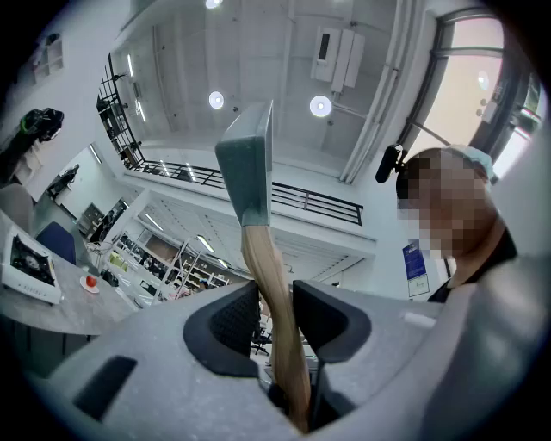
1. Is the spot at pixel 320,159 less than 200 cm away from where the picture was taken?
no
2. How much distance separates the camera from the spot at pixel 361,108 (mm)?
approx. 2268 mm
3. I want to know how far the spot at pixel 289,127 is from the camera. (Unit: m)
approx. 3.457 m
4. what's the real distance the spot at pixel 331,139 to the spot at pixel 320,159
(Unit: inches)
approx. 28.4 in
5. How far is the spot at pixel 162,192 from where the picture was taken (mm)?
approx. 2355 mm
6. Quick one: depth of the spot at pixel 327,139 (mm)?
approx. 3423 mm
